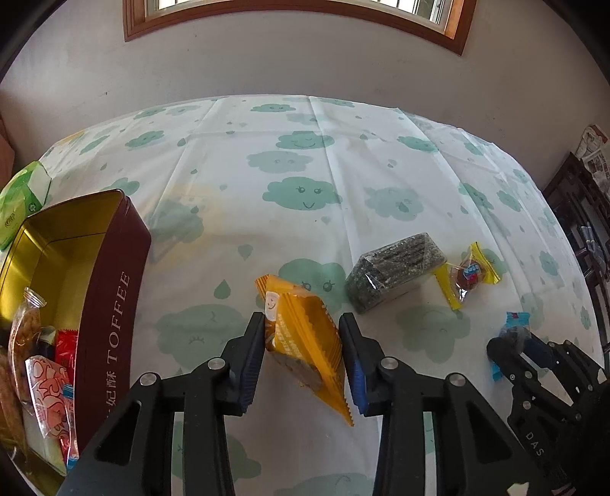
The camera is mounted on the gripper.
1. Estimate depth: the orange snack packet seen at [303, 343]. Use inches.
3.4
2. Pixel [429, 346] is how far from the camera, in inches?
5.5
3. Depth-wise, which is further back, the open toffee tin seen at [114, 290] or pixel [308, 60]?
pixel [308, 60]
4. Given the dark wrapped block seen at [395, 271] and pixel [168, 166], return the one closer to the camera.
dark wrapped block seen at [395, 271]
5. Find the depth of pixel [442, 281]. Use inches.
6.5
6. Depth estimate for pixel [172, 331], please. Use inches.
5.1
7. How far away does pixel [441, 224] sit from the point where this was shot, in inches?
8.0
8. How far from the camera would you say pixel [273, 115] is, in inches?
11.7
